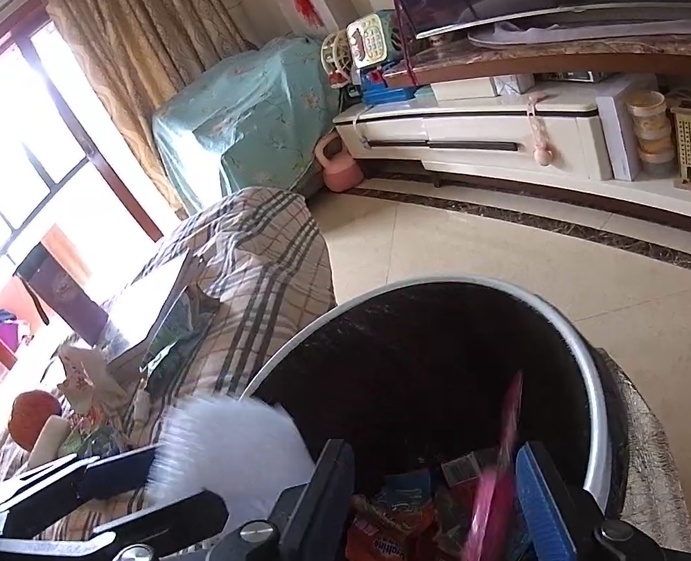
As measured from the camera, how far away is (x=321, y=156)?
1799mm

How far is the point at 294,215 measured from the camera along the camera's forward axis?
2.380 feet

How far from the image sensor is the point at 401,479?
0.894 feet

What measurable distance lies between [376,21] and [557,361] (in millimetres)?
1500

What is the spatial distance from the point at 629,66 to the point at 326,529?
92.4 centimetres

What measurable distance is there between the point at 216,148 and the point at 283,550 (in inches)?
72.65

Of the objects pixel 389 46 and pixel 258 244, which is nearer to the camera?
pixel 258 244

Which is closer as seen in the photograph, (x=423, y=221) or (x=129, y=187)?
(x=423, y=221)

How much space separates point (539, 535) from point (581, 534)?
0.046 feet

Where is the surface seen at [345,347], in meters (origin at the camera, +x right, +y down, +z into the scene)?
(0.000, 0.041, 0.262)

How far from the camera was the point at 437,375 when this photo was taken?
0.259 metres

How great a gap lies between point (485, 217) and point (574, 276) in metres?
0.399

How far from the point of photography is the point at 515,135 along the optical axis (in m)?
1.004

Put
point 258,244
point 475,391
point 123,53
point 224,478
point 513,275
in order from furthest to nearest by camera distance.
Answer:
point 123,53
point 513,275
point 258,244
point 475,391
point 224,478

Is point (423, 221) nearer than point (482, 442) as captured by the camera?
No

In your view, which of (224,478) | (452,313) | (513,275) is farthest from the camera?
(513,275)

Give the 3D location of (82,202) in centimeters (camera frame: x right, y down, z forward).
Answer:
(-242.1, -77.6, 331.2)

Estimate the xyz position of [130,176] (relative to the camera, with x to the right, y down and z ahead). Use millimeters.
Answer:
(-1376, -685, 2409)

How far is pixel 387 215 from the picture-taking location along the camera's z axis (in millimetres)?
1507

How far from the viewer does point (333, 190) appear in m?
1.907

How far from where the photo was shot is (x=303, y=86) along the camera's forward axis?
1688mm

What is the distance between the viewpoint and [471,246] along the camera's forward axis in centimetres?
113.2

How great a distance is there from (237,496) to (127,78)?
2.661 metres
